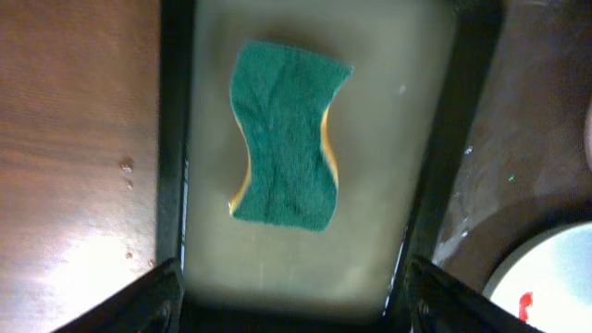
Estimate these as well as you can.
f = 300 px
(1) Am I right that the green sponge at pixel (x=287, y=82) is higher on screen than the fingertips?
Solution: Yes
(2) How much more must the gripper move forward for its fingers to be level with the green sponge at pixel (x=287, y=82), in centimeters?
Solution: 12
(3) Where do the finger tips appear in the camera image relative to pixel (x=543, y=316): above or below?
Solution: Above
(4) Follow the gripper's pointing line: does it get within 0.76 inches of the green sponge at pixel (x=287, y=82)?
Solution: No
